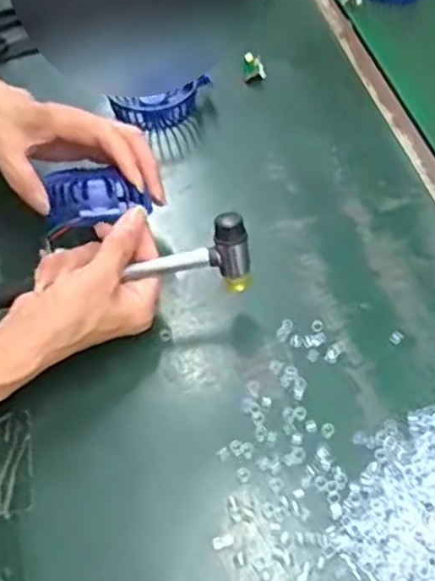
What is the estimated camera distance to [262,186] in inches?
24.36

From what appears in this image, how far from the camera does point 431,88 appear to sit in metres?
0.90

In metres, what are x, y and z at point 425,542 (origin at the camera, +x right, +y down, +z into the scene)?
(0.134, 0.163, 0.397)

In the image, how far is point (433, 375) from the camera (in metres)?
0.48

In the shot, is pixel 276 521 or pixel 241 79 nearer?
pixel 276 521

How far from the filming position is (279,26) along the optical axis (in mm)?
738

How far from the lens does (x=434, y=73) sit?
2.925 feet

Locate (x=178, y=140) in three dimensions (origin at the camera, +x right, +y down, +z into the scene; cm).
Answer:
(-3.9, -15.2, 68.0)

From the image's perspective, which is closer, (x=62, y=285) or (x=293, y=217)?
(x=62, y=285)

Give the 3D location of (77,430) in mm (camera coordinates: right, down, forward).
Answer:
(-102, 102, 472)

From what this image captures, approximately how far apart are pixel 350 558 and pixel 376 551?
17 millimetres

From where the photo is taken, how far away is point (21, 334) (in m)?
0.45

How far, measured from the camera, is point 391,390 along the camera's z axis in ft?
1.57

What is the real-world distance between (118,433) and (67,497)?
0.188 ft

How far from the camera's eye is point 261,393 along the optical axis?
482 mm

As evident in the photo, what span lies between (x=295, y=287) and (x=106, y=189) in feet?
0.56

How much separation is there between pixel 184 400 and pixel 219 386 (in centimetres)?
2.8

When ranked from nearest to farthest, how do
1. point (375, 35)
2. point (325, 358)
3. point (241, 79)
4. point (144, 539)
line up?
point (144, 539) < point (325, 358) < point (241, 79) < point (375, 35)

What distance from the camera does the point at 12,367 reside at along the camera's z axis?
441 mm

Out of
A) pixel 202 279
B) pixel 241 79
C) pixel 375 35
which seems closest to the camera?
pixel 202 279

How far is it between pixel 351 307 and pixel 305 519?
18.4 cm

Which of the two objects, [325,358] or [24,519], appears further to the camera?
[325,358]

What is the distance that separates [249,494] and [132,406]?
0.366 ft
